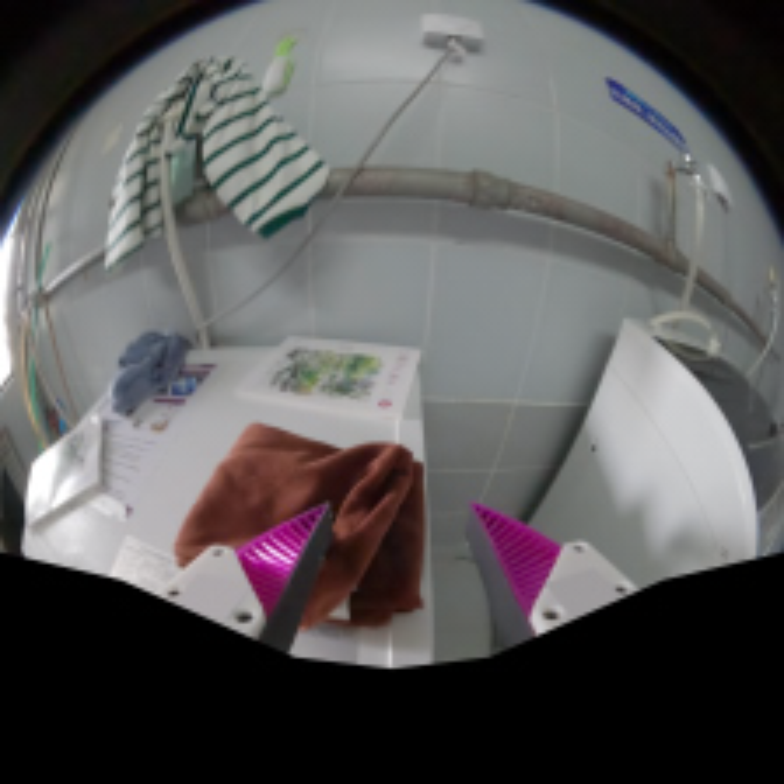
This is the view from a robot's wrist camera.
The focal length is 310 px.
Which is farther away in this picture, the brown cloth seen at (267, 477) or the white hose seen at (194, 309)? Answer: white hose
